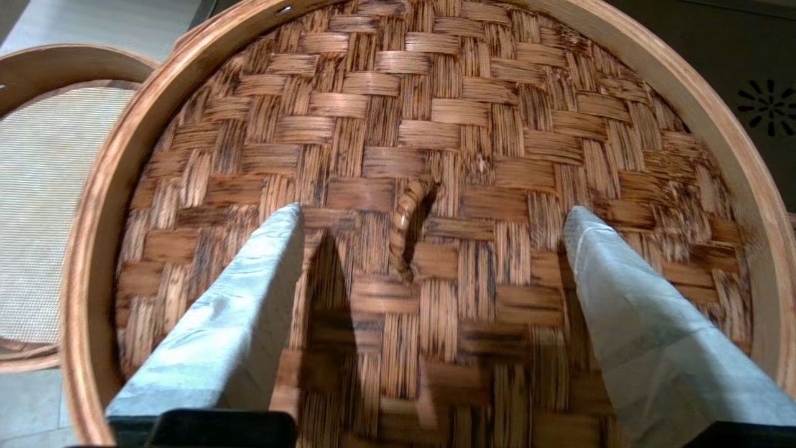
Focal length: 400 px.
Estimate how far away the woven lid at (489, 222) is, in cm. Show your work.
True size ≈ 25.2 cm
Opposite edges: (127, 222), (735, 223)
Size in pixels = √((735 − 127)² + (223 − 222)²) = 608 px
Depth = focal length × true size ÷ size in pixels = 400 × 25.2 ÷ 608 = 16.6 cm
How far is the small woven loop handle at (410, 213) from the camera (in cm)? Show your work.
True size ≈ 3.7 cm
Opposite edges: (396, 272), (419, 178)
Size in pixels = √((419 − 396)² + (272 − 178)²) = 97 px
Depth = focal length × true size ÷ size in pixels = 400 × 3.7 ÷ 97 = 15.3 cm
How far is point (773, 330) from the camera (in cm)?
14.2
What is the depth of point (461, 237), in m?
0.15
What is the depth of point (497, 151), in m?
0.16
